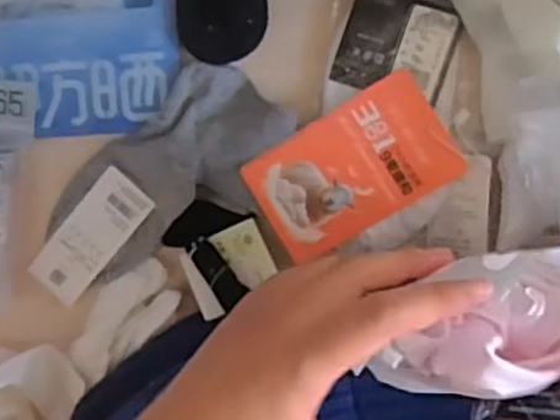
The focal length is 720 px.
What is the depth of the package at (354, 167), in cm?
48.3
